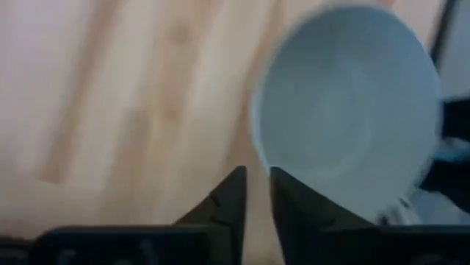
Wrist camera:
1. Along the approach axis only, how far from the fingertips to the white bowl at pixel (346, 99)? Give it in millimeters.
152
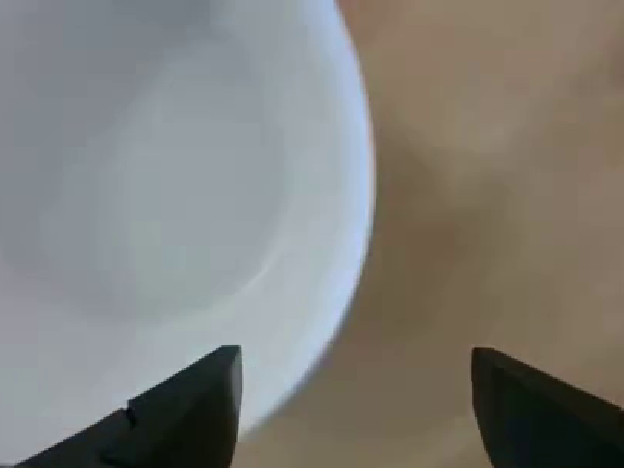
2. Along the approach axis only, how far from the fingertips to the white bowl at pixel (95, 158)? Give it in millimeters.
88
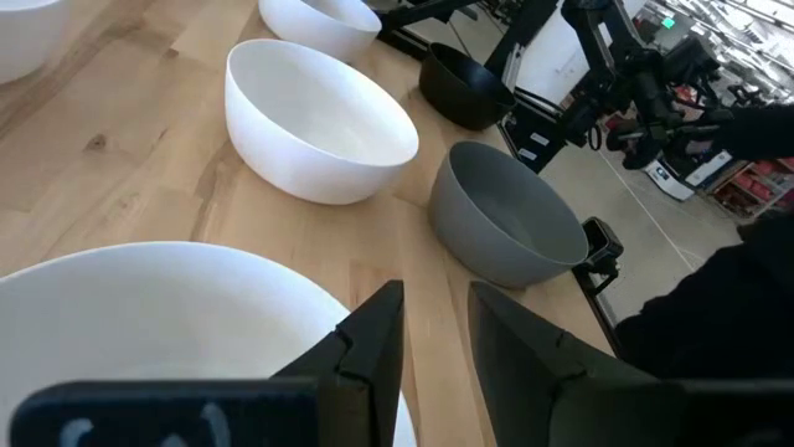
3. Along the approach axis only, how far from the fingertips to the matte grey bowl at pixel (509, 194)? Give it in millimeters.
318
